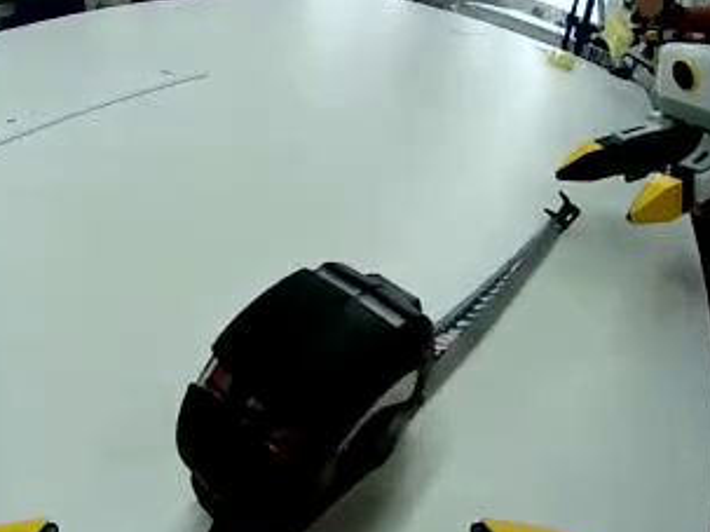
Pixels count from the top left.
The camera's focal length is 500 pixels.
Prompt: what is distance of point <432, 169> to the camera
Use mm. A rough figure will do. Number only.
Response: 417

Prompt: Okay, how far behind point <179, 420> does point <132, 209> sit in mm? A rough figure will do. Number only.
Response: 165

Prompt: In this image, which is closer: point <608, 106> or point <514, 289>?
Response: point <514, 289>

Prompt: Which is nearest the camera out of point <144, 87> and point <661, 357>?
Response: point <661, 357>

Prompt: Not the pixel distance, the real one: how far is point <608, 106> from point <144, 87> in mm? A rough figure will do. Number only.
Response: 899

